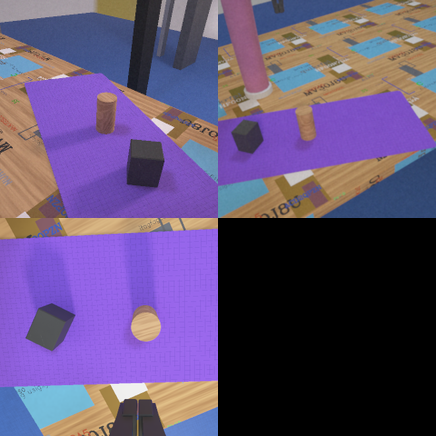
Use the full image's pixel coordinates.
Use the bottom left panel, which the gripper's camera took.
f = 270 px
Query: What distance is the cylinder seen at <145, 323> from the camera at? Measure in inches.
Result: 14.3 in.
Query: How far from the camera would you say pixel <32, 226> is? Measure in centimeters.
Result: 43.4 cm.
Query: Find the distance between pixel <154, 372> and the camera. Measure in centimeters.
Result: 45.9 cm.
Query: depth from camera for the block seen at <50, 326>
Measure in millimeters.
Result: 397 mm.
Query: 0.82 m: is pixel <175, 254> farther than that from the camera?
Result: No.
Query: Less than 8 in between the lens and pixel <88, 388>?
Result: No.
